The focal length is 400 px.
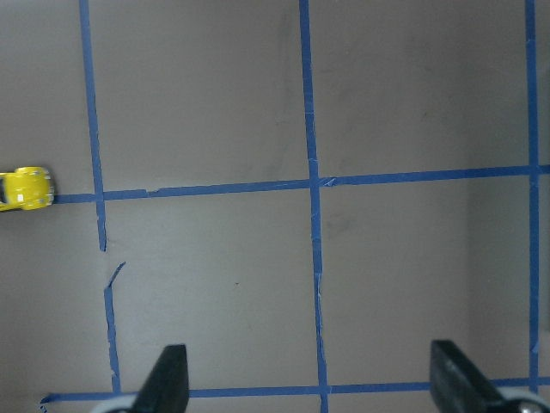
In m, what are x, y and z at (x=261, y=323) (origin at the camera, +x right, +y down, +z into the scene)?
(-0.018, 0.136, 0.465)

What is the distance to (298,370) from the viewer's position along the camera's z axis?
0.47 m

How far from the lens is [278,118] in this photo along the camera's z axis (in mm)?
441

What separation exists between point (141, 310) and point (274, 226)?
0.613 feet

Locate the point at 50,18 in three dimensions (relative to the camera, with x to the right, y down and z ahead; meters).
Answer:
(-0.253, -0.210, 0.444)

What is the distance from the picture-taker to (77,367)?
1.586 ft

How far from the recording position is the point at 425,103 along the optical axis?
1.415 feet

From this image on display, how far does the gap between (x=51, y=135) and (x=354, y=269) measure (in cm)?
37.9

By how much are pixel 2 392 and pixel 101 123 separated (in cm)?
35.8

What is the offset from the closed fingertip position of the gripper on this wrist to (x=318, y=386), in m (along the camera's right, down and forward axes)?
(0.037, 0.154, 0.309)

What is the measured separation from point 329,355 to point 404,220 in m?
0.18

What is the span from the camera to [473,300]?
0.45 m

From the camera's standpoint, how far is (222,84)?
441mm

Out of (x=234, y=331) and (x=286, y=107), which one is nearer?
(x=286, y=107)

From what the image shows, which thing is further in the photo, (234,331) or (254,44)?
(234,331)

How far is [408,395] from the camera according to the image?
1.524 feet

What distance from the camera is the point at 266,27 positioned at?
1.419ft

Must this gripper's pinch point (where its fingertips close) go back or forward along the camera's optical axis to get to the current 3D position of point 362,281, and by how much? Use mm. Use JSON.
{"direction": "forward", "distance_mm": 294}

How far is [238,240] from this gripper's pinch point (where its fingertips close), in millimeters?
303

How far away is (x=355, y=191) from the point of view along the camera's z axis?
44.5cm

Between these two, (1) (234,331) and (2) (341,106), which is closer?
(2) (341,106)

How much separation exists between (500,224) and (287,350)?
0.28m

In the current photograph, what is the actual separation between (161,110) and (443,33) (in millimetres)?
315

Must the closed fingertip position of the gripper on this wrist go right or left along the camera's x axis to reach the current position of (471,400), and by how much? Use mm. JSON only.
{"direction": "right", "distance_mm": 44}

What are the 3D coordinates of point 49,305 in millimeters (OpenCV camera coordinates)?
(-272, 118, 478)
